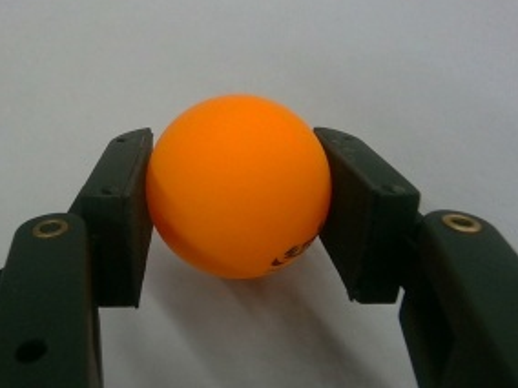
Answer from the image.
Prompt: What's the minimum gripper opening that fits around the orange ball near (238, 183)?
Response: Something like 1.6 inches.

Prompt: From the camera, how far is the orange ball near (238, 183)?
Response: Its depth is about 3.1 inches.

